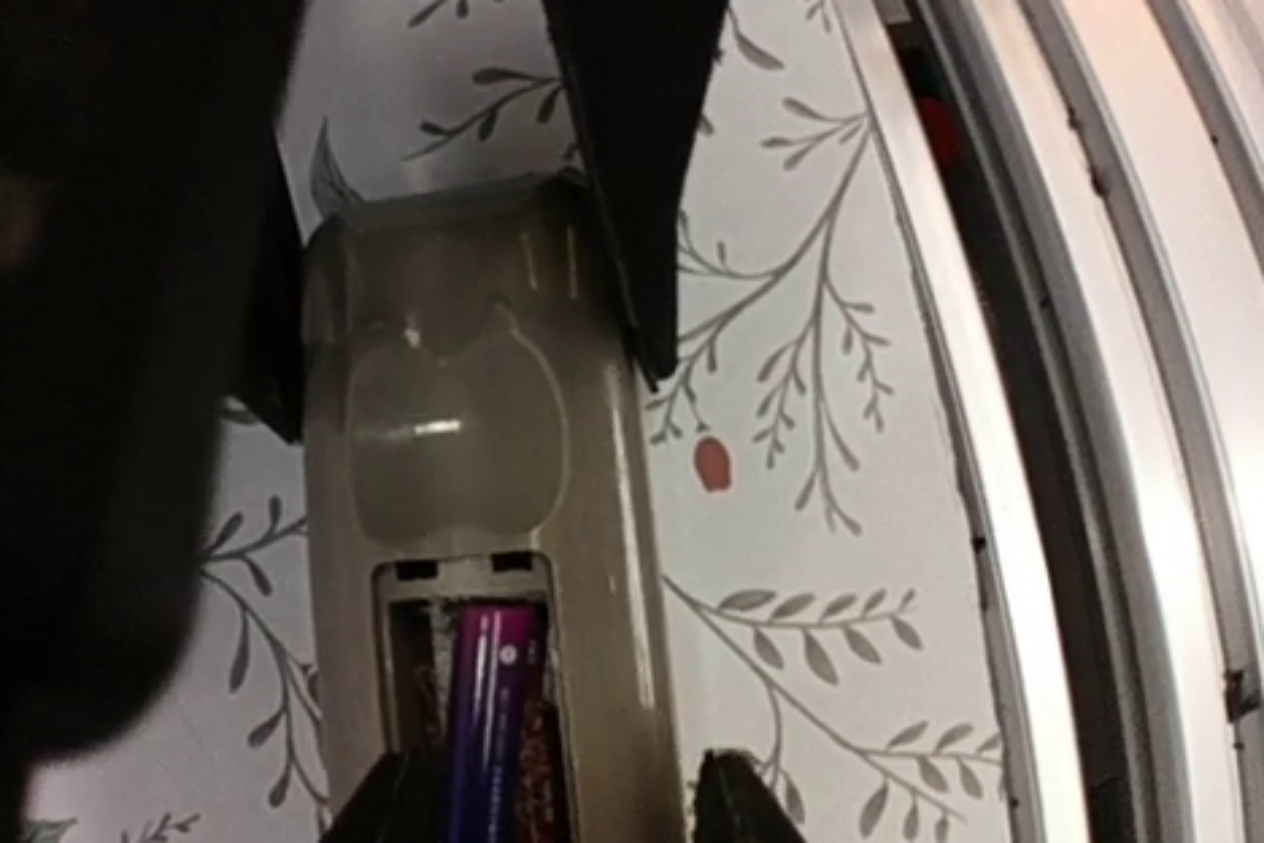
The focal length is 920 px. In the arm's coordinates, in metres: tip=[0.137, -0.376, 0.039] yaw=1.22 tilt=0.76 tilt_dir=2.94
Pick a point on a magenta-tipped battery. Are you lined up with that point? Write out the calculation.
Magenta-tipped battery: at (498, 649)
Spot straight below the gripper: (575, 774)
Gap right in the image ≈ -0.010 m
Gap up in the image ≈ 0.016 m
Image right, in the arm's axes = (cos(yaw), sin(yaw)) = (cos(1.22), sin(1.22)) = (0.344, 0.939)
Image up, in the arm's axes = (-sin(yaw), cos(yaw)) = (-0.939, 0.344)
Move = gap right × image right + gap up × image up = -0.010 × (0.344, 0.939) + 0.016 × (-0.939, 0.344) = (-0.018, -0.004) m
Goal = tip + move = (0.137, -0.376) + (-0.018, -0.004) = (0.119, -0.380) m
Length of the move = √((-0.018)² + (-0.004)²) = 0.018 m
Lined up (within 0.02 m)? 0.018 < 0.02, so yes
